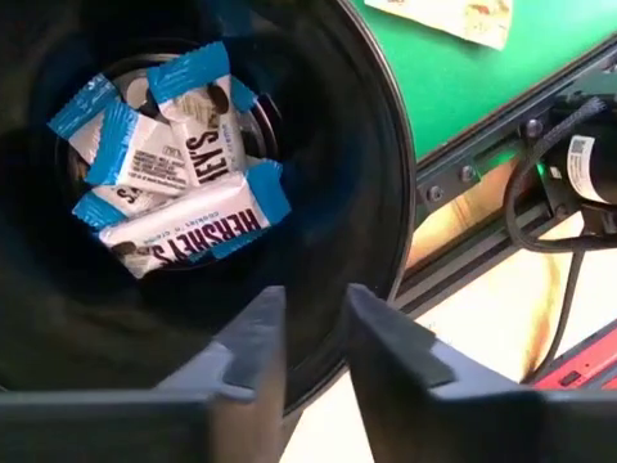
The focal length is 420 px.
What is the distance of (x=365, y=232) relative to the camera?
0.470 feet

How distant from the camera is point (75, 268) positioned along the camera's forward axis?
17.3 cm

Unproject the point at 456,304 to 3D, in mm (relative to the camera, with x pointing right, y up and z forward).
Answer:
(97, -48, 280)

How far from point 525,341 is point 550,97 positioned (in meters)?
0.171

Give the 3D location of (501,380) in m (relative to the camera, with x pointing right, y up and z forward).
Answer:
(0.029, -0.022, 0.064)

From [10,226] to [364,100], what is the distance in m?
0.136

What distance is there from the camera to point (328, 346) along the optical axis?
137 millimetres

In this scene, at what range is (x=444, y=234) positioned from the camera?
260 mm

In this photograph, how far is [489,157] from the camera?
239mm

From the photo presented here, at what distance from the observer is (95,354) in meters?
0.158

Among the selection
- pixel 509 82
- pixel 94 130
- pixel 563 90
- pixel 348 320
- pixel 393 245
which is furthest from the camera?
pixel 509 82

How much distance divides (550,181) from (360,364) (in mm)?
202

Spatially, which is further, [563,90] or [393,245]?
[563,90]

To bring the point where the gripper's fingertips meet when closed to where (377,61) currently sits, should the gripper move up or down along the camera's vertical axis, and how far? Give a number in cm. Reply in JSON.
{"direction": "up", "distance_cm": 6.2}

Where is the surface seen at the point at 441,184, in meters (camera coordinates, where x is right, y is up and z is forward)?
(0.072, 0.026, 0.232)

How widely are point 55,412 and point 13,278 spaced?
0.145 meters

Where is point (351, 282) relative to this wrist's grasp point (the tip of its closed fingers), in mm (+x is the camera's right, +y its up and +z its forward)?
(12, 1, 35)

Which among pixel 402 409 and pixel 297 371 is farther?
pixel 297 371

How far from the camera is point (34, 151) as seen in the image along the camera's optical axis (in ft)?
0.533

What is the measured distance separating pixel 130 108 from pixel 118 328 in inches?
3.62

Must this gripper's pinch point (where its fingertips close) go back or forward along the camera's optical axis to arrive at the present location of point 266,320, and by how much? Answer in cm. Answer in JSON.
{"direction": "back", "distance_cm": 2.9}

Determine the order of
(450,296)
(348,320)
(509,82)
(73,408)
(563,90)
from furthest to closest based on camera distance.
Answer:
(450,296) → (509,82) → (563,90) → (348,320) → (73,408)

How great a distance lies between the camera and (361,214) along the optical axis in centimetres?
14.5

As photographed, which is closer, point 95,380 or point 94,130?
point 95,380

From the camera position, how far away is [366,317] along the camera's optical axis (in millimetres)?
86

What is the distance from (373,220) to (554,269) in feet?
0.705

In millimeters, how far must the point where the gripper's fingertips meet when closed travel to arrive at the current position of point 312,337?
39
